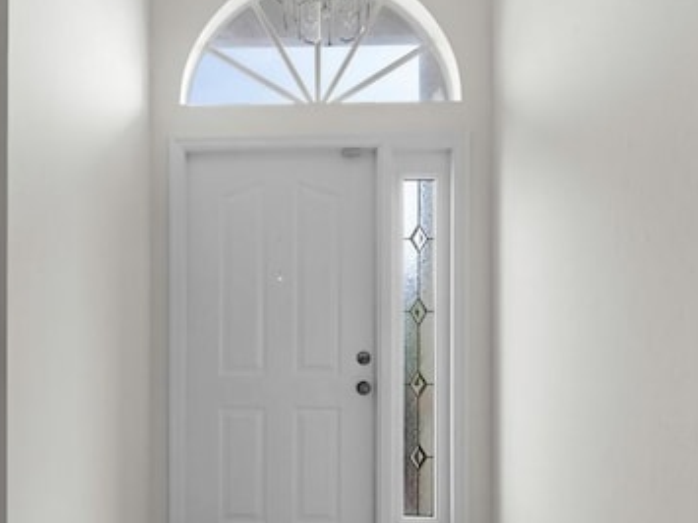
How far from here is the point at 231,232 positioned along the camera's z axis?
10.4 feet

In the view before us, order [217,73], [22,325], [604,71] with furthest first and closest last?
[217,73]
[604,71]
[22,325]

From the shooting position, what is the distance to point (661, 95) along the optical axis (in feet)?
6.05

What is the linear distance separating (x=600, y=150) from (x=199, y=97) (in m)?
1.80

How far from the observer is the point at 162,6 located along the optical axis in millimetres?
3132

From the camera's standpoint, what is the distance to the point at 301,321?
3192mm

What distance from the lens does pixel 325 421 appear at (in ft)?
10.4

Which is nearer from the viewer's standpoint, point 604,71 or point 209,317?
point 604,71

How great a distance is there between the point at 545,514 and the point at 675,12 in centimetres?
163

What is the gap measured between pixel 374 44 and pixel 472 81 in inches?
18.9

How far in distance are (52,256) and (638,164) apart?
153 cm

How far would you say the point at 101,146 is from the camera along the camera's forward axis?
224 cm

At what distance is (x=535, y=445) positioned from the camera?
8.59 ft

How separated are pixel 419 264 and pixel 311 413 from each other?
0.83 metres

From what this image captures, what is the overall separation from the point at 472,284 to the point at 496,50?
1015 millimetres

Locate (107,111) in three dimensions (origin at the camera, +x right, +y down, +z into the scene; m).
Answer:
(-0.81, -0.50, 2.32)

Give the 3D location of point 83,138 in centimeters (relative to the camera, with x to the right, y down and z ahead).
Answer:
(-78, -36, 203)

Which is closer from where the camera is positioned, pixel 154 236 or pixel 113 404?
pixel 113 404

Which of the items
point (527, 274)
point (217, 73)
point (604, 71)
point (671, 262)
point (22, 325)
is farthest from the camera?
point (217, 73)

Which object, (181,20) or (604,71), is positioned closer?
(604,71)

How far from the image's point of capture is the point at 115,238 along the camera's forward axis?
2411mm

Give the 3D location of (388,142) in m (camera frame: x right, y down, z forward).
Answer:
(0.16, -0.53, 3.22)

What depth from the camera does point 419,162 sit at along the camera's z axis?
3.26 meters
